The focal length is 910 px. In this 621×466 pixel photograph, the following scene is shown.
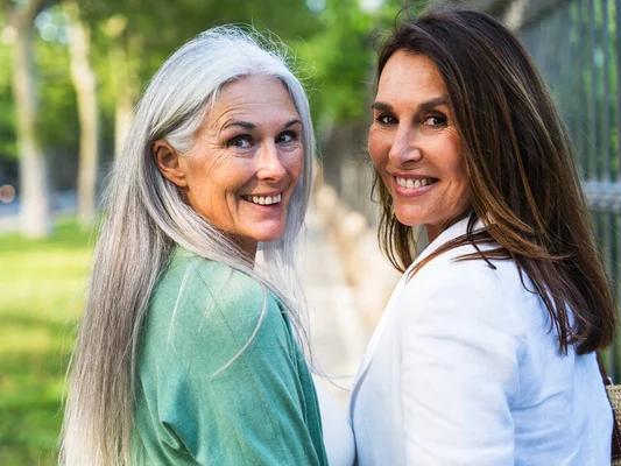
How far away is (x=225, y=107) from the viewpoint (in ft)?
7.38

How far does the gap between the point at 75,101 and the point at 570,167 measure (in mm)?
44175

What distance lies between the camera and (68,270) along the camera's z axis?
19.0m

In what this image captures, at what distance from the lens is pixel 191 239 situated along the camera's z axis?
2.22m

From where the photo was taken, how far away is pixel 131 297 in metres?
2.16

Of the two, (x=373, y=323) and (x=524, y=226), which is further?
(x=373, y=323)

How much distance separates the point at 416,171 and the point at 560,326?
22.0 inches

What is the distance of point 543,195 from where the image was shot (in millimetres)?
2294

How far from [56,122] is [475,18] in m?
27.0

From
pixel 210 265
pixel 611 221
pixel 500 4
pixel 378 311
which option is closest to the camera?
pixel 210 265

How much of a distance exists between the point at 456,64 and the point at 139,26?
2237 cm

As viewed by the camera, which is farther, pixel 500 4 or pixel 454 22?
pixel 500 4

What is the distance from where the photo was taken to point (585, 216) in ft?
7.84

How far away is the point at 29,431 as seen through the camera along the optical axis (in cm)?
702

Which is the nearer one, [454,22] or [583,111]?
[454,22]

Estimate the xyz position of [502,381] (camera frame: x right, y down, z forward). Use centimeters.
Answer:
(42, 32, 198)

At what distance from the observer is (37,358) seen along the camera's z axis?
32.2ft

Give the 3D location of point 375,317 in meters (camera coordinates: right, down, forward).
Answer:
(0.63, 0.82, 8.80)

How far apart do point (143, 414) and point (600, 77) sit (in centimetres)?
349

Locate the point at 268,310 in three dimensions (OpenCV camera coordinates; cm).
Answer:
(-9, 18, 205)

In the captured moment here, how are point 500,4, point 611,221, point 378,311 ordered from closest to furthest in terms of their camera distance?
point 611,221 < point 500,4 < point 378,311

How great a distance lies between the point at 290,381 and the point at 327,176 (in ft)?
89.1

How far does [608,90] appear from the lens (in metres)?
3.99
